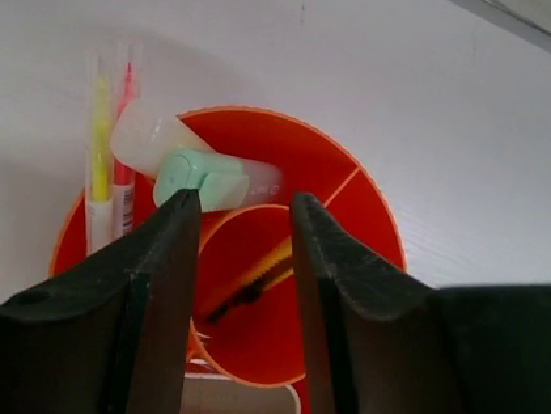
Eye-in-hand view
Prompt: If the hand keeps moving straight where it points, how far until the fingertips are level with the pink pen near (128, 51), in centimetres? Roughly is fine.
Response: ~15 centimeters

Prompt: Relative to the hand, does the yellow pen near (102, 160) fall on the left or right?
Response: left

Prompt: How far left/right must the TCP travel to sit in line with the pink pen near (128, 51), in centimetres? Roughly is fine.
Response: left 7 centimeters

